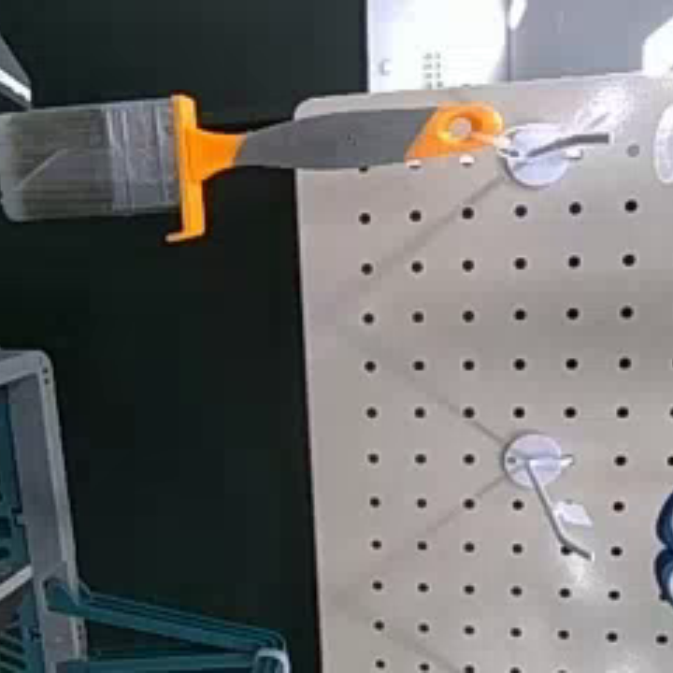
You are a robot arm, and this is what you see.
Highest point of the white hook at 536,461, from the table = 0.058 meters.
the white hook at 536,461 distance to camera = 0.356 meters.
